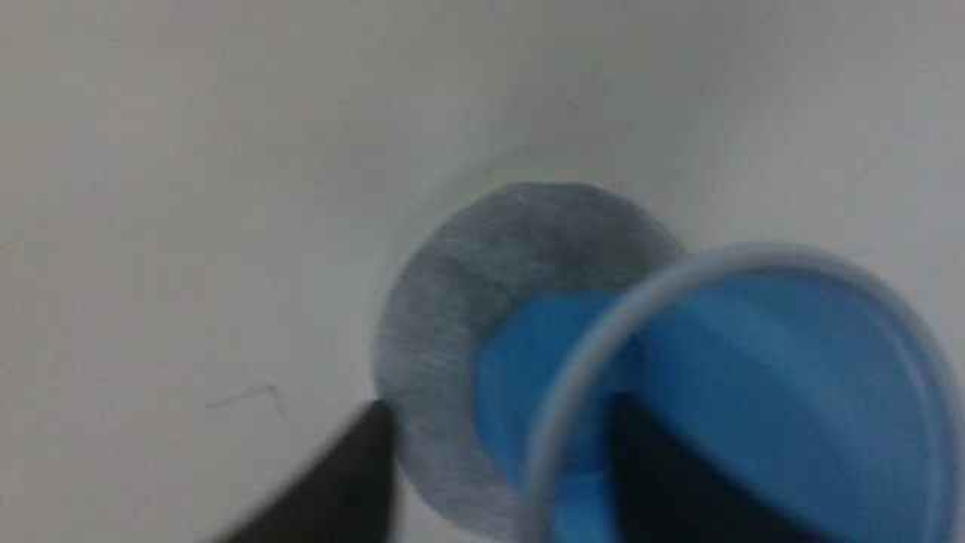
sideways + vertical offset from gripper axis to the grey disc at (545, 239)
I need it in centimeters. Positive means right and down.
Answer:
(1.0, -1.7)
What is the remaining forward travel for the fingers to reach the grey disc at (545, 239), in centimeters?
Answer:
5.6
